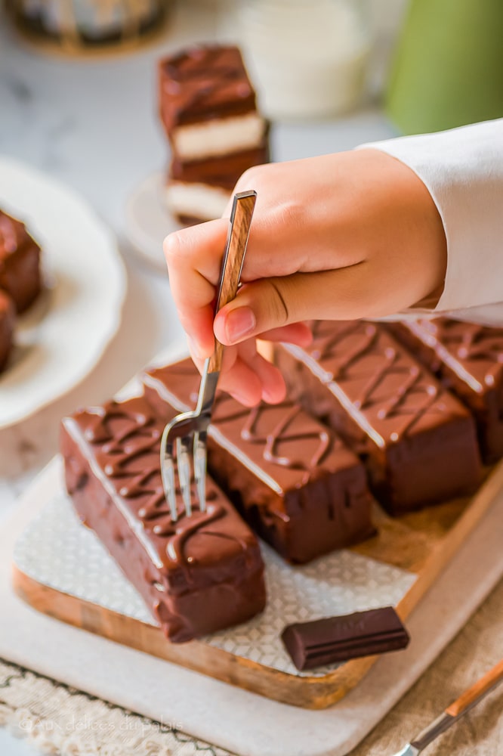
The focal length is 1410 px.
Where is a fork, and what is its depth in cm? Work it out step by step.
Location: (211, 372)
Endpoints: (172, 519), (251, 190)
Size in the image = sqrt((251 - 172)**2 + (519 - 190)**2) = 338 px
True size ~ 13.5 cm
Distance from the camera = focal length * true size / size in the image = 1410 * 13.5 / 338 = 56.3 cm
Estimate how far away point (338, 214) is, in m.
0.52
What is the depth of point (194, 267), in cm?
51.2
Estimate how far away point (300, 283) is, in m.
0.53
